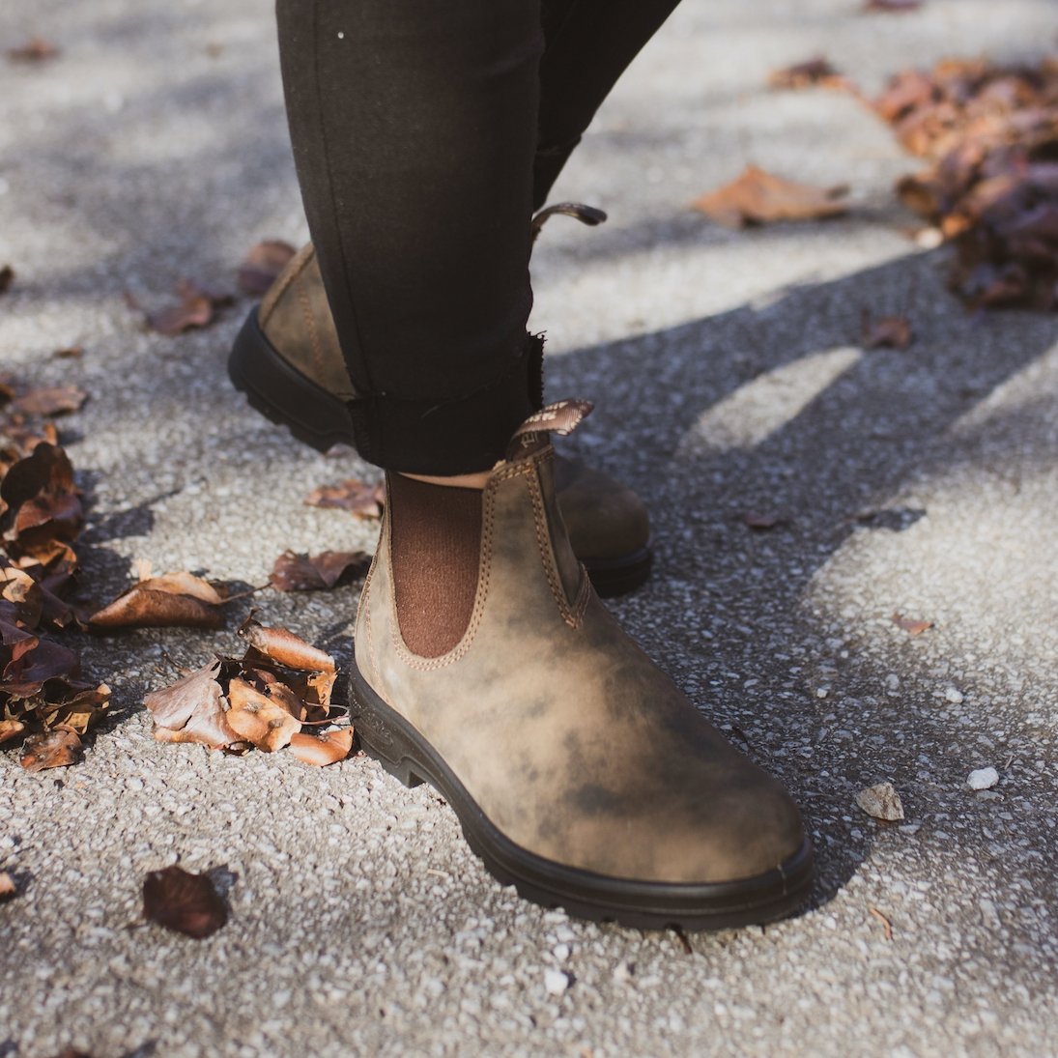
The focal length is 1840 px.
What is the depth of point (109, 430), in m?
1.335
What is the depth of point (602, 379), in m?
1.451
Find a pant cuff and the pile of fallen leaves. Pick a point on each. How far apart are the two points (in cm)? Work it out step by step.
Pant cuff: pixel (451, 421), depth ~ 87.7 cm
Pile of fallen leaves: pixel (256, 700), depth ~ 101.1 cm
Difference in the image plane ~ 18.5 cm
Depth difference = 101.1 - 87.7 = 13.4 cm
Total distance = sqrt(difference in the image plane**2 + depth difference**2) = sqrt(18.5**2 + 13.4**2) = 22.8 cm
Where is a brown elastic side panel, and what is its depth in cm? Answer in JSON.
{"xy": [434, 560], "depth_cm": 94.4}
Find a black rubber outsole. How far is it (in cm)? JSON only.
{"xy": [575, 880], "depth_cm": 88.7}
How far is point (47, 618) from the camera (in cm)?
108.2
